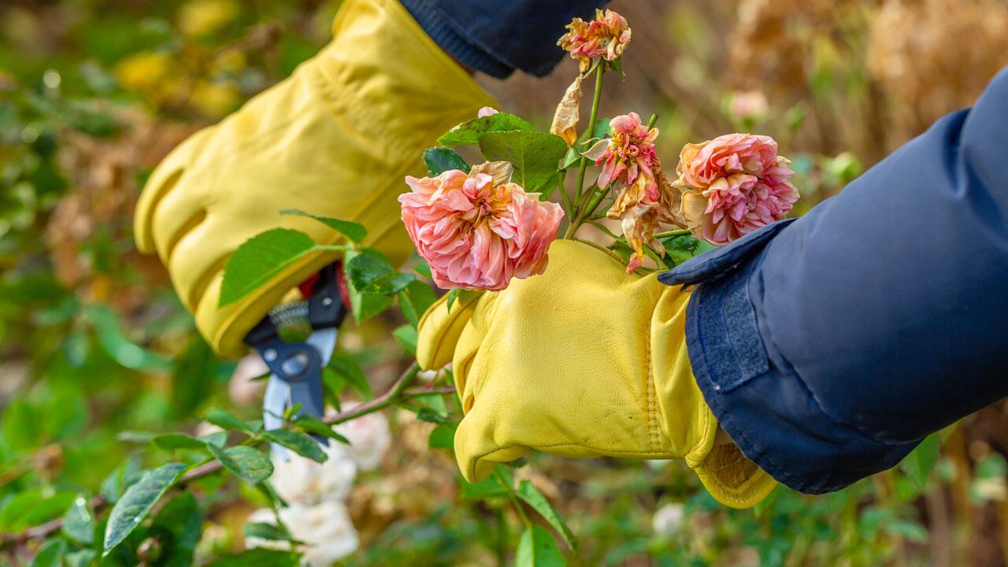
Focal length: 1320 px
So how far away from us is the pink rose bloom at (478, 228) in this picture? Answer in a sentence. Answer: The pink rose bloom at (478, 228) lies at roughly 569 millimetres from the camera.
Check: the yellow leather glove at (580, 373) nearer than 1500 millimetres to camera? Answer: Yes
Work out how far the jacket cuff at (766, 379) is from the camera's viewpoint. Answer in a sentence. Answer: Judging by eye, the jacket cuff at (766, 379) is 575 millimetres from the camera.
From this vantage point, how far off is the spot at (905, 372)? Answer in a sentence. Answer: Seen from the camera, the spot at (905, 372) lies at a depth of 541 millimetres.
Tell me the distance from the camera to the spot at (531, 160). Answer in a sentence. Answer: The spot at (531, 160) is at a depth of 605 millimetres.
